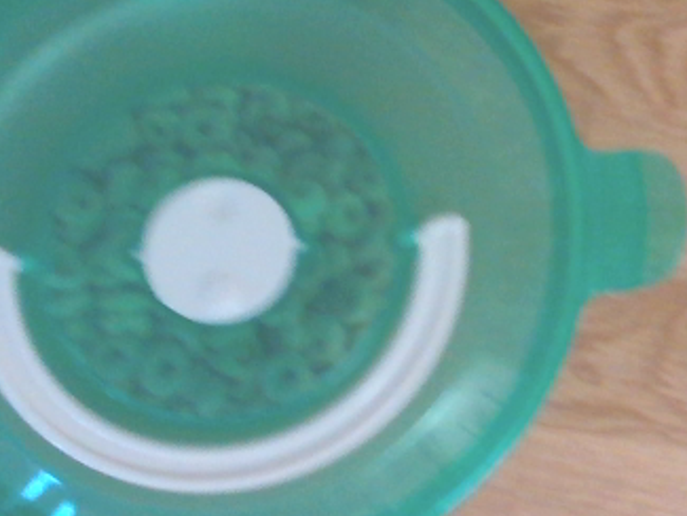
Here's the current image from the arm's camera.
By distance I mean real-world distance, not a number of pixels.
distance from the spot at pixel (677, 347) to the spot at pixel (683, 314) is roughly 10 mm
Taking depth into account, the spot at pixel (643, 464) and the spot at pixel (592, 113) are 104 mm apart.
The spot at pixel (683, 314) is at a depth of 375 mm.
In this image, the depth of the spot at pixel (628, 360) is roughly 375 mm.
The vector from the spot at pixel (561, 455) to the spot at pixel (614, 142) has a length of 93 mm.
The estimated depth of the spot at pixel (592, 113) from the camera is 374 mm.
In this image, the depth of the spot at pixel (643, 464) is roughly 376 mm.
